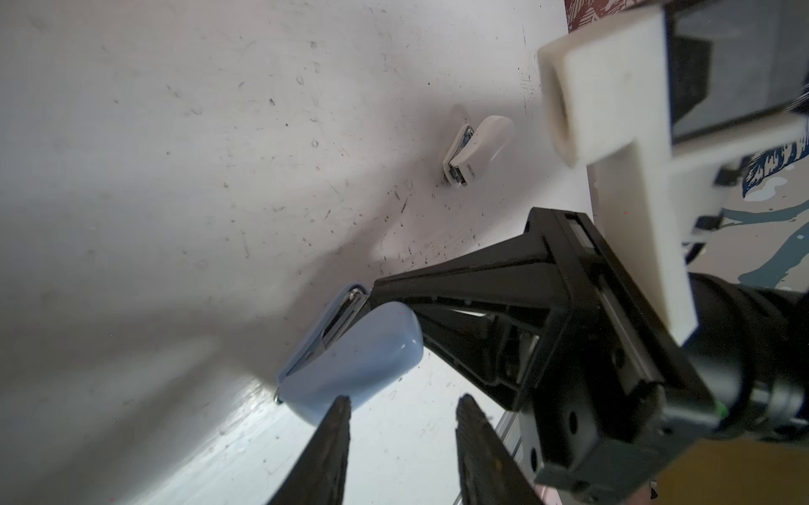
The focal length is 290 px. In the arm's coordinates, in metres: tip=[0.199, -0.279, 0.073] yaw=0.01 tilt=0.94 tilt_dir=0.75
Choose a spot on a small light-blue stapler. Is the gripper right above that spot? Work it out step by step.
Small light-blue stapler: at (350, 358)
Going straight down, the gripper lands at: (363, 394)
Offset right in the image ~ -0.004 m
Offset up in the image ~ 0.012 m
Image right, in the arm's axes = (cos(yaw), sin(yaw)) = (cos(0.01), sin(0.01)) = (1.000, 0.010)
Image up, in the arm's axes = (-sin(yaw), cos(yaw)) = (-0.010, 1.000)
Move = offset right * image right + offset up * image up = -0.004 * (1.000, 0.010) + 0.012 * (-0.010, 1.000) = (-0.004, 0.012) m
New position = tip + move = (0.199, -0.279) + (-0.004, 0.012) = (0.195, -0.267) m
Length of the move = sqrt((-0.004)**2 + 0.012**2) = 0.013 m
Lined up (within 0.02 m)? 0.013 < 0.02, so yes
